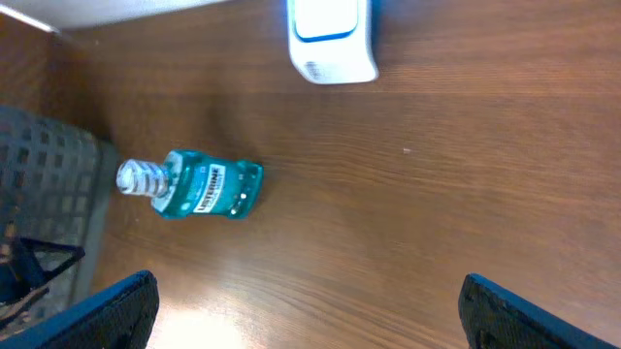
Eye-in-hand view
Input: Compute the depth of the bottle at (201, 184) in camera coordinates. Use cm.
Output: Around 33.1 centimeters.
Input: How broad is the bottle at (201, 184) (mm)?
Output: Maybe 69 millimeters.
